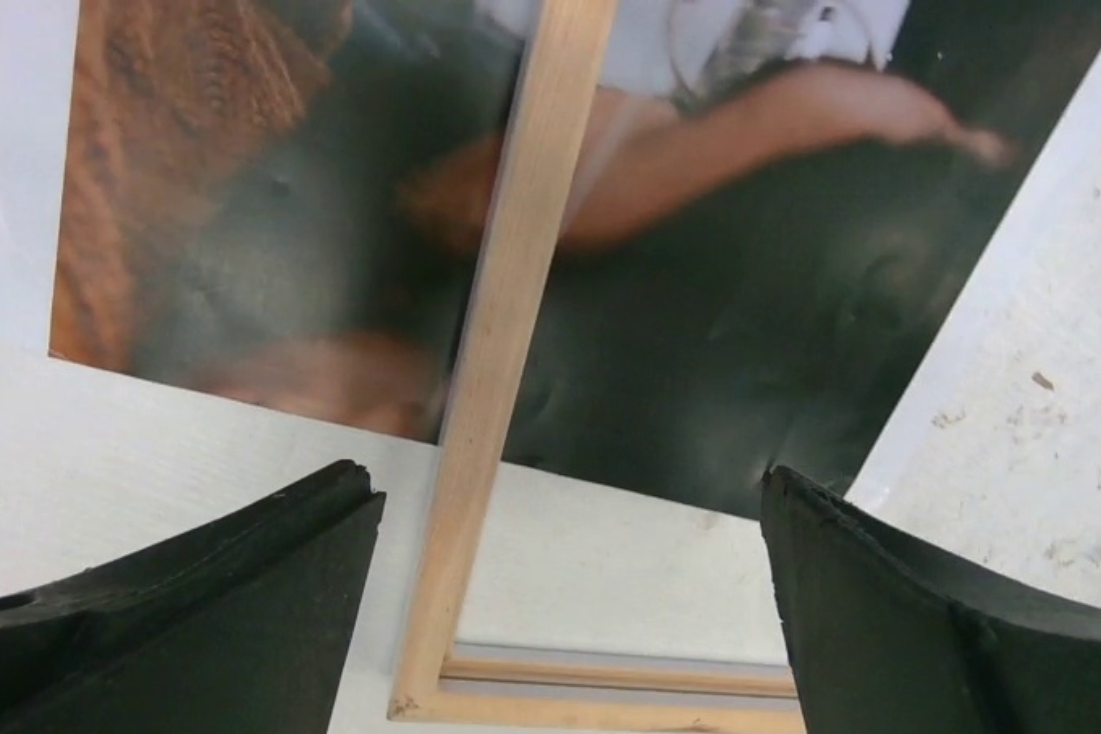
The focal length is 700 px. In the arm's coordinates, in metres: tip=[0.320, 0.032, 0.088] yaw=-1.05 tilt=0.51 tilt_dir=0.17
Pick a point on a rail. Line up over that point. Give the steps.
Rail: pixel (513, 275)
Where the gripper would land: (531, 366)
Offset right in the picture ≈ -0.004 m
Offset up in the picture ≈ 0.028 m
Picture right, in the arm's axes = (cos(yaw), sin(yaw)) = (cos(-1.05), sin(-1.05)) = (0.498, -0.867)
Picture up, in the arm's axes = (-sin(yaw), cos(yaw)) = (0.867, 0.498)
Move = offset right × picture right + offset up × picture up = -0.004 × (0.498, -0.867) + 0.028 × (0.867, 0.498) = (0.022, 0.017) m
Target = tip + move = (0.320, 0.032) + (0.022, 0.017) = (0.342, 0.049) m
Distance to move = √(0.022² + 0.017²) = 0.028 m
Already lined up (within 0.02 m)? 0.028 ≥ 0.02, so no
